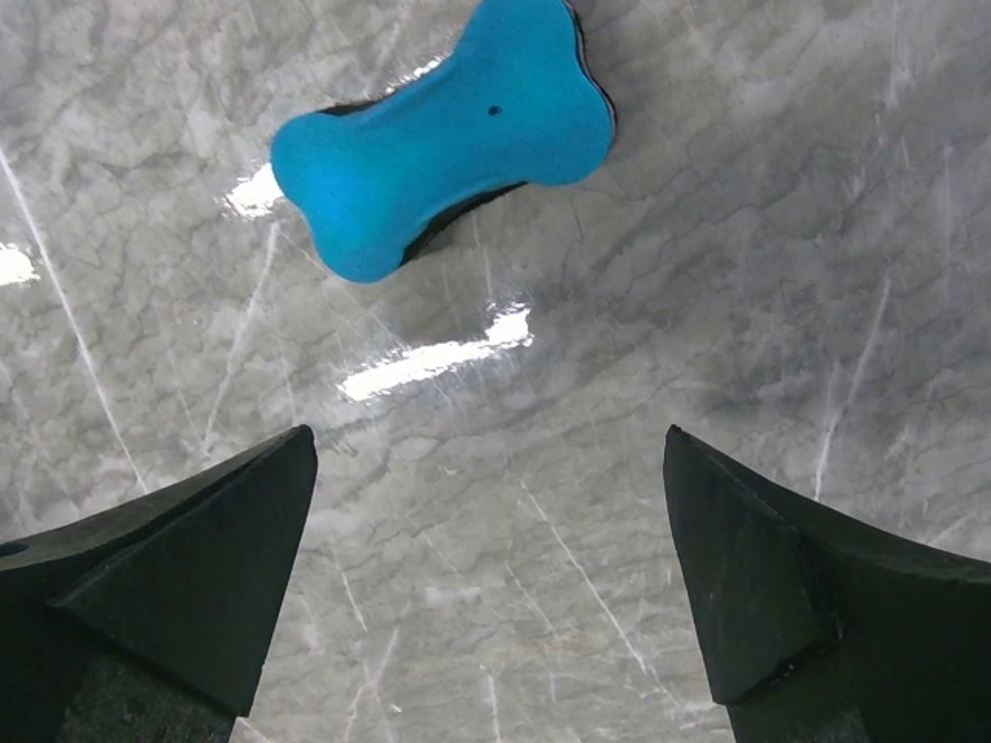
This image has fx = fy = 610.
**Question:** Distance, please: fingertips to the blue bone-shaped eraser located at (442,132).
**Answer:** The fingertips are 2.8 in from the blue bone-shaped eraser located at (442,132).

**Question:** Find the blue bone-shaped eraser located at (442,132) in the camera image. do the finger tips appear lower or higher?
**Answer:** The finger tips are lower in the camera image.

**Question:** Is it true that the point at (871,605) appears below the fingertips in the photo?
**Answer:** Yes.

